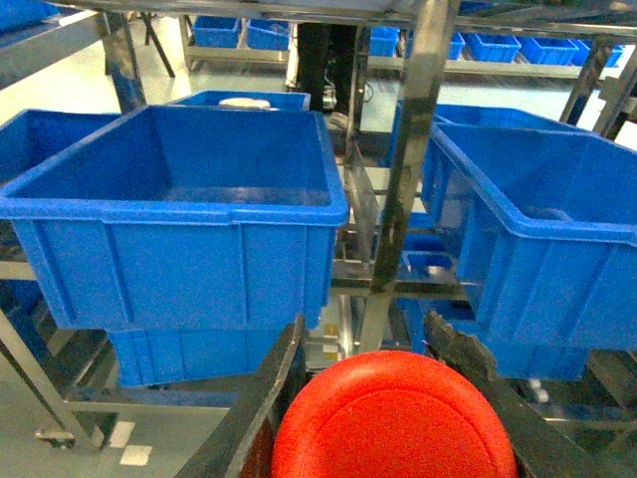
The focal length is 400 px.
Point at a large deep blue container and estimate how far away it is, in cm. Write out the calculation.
Location: (191, 218)
Endpoints: (12, 220), (346, 215)
Span in the image = sqrt((346 - 12)^2 + (220 - 215)^2) = 334 px
True span: about 32.4 cm
Depth = focal length * true span / span in the image = 400 * 32.4 / 334 = 38.8 cm
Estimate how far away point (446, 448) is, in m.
0.07
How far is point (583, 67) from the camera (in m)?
1.14
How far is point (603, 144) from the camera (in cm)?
76.7
